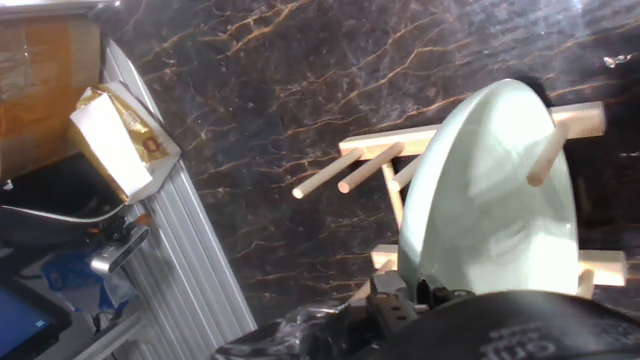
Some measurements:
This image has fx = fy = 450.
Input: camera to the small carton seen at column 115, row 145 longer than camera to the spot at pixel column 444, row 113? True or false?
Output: True
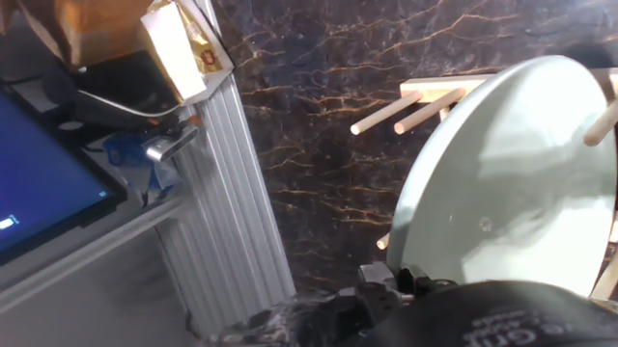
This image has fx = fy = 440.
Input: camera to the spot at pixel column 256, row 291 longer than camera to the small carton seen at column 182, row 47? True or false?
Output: True
